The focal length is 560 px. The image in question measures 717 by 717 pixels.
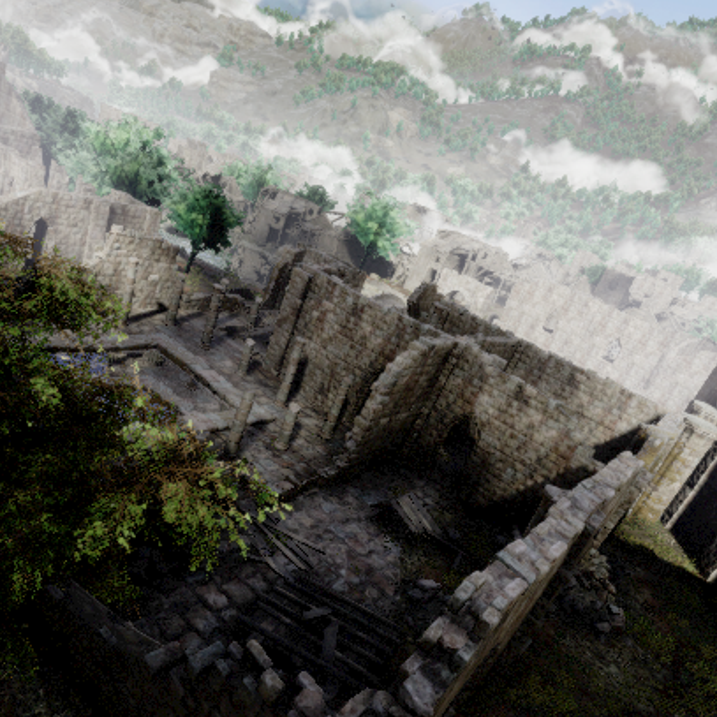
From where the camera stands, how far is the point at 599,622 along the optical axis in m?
20.9

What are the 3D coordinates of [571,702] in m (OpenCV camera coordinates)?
(6.63, 10.78, 16.92)

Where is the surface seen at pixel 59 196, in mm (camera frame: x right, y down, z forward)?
(-22134, -11694, 41747)

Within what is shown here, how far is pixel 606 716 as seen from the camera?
16.8m

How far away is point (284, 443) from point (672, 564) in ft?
66.0

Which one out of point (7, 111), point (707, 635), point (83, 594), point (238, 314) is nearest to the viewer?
point (83, 594)

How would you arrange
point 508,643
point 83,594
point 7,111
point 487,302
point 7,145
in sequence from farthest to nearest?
point 487,302 > point 7,111 > point 7,145 > point 508,643 > point 83,594

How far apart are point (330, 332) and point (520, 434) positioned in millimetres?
11971

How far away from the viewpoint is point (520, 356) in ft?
118

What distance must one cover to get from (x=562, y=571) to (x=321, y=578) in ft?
25.9

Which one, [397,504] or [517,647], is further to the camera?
[397,504]

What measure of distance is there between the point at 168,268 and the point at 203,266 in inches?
1104

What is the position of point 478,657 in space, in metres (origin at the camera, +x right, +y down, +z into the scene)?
(2.28, 5.77, 10.37)

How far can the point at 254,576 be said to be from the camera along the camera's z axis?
57.1 ft

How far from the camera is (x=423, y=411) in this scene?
93.6 feet

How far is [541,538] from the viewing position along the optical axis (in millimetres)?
12368

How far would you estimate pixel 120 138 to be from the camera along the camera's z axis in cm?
6563

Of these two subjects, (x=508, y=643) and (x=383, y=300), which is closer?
(x=508, y=643)

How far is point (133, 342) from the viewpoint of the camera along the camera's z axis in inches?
1206

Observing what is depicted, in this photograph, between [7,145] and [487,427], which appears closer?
[487,427]

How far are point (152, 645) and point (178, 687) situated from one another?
1.67 m

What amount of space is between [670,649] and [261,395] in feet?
72.0

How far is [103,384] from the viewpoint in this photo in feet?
36.1
